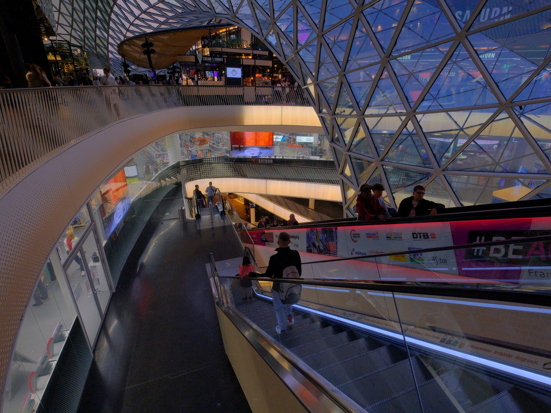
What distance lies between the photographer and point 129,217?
12392 mm

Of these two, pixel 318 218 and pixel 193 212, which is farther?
pixel 318 218

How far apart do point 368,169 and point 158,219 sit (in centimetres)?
1046

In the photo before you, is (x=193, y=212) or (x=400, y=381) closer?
(x=400, y=381)

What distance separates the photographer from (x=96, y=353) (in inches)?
281

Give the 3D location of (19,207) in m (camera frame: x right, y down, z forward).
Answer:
(-3.59, 0.02, 4.40)

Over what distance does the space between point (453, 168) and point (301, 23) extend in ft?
30.4

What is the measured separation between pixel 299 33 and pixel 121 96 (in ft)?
27.5

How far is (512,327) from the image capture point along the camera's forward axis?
198cm

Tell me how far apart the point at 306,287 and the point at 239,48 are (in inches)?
1509

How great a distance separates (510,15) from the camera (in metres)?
6.47

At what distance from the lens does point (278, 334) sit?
13.3 feet

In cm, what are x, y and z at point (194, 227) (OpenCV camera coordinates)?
(-383, 99, 1453)

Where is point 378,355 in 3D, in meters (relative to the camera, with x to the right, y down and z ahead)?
(0.96, 1.39, 2.81)

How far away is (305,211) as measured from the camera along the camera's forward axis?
27.7 meters

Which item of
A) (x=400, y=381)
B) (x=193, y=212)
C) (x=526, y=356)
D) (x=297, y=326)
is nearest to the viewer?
(x=526, y=356)

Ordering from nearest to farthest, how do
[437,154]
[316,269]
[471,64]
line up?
[316,269] → [471,64] → [437,154]

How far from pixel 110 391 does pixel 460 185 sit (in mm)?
10243

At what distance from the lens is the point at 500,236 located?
4.41 metres

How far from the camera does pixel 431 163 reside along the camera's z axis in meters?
9.68

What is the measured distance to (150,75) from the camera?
112 ft

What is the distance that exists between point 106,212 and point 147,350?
16.2 ft

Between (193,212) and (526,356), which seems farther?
(193,212)
